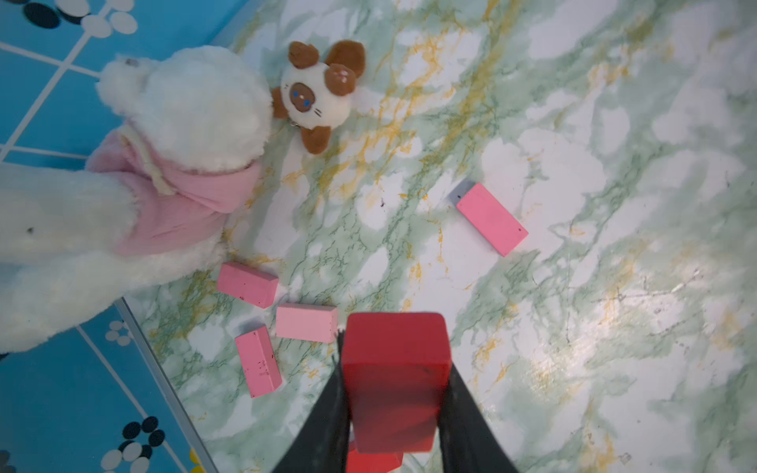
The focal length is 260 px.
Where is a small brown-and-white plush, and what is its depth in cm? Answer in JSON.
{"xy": [314, 94], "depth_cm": 25.1}
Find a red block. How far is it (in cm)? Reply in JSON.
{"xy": [395, 352], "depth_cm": 7.3}
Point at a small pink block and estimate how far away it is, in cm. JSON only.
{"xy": [493, 220], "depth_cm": 24.2}
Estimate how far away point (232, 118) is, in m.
0.195
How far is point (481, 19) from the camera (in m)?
0.259
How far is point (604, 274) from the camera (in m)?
0.235
